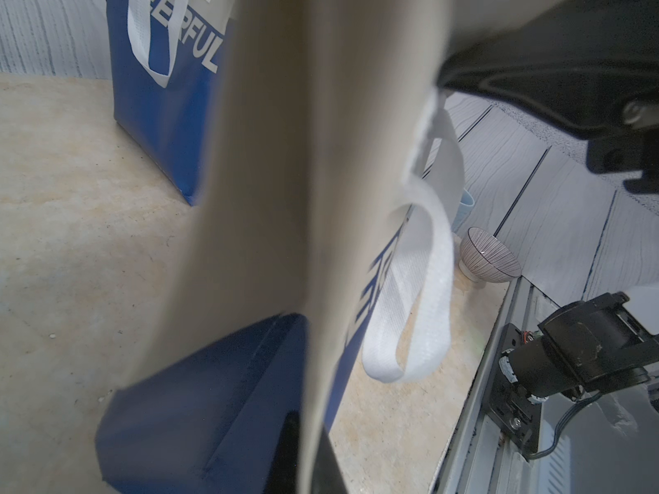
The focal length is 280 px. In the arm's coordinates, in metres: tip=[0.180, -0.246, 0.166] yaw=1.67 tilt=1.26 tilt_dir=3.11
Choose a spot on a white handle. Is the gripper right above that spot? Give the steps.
White handle: at (139, 26)
Going straight down, the gripper lands at: (215, 484)
Gap right in the image ≈ -0.165 m
Gap up in the image ≈ 0.319 m
Image right, in the arm's axes = (cos(yaw), sin(yaw)) = (cos(1.67), sin(1.67)) = (-0.099, 0.995)
Image up, in the arm's axes = (-sin(yaw), cos(yaw)) = (-0.995, -0.099)
Move = gap right × image right + gap up × image up = -0.165 × (-0.099, 0.995) + 0.319 × (-0.995, -0.099) = (-0.301, -0.196) m
New position = tip + move = (0.180, -0.246) + (-0.301, -0.196) = (-0.121, -0.442) m
Length of the move = √((-0.301)² + (-0.196)²) = 0.359 m
Lined up (within 0.02 m)? 0.359 ≥ 0.02, so no
